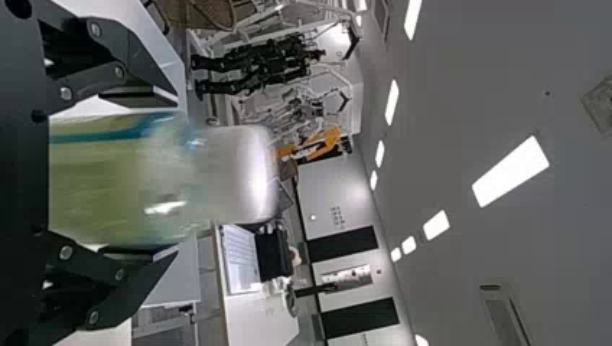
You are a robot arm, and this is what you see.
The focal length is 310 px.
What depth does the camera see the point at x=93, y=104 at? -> around 42.9 cm
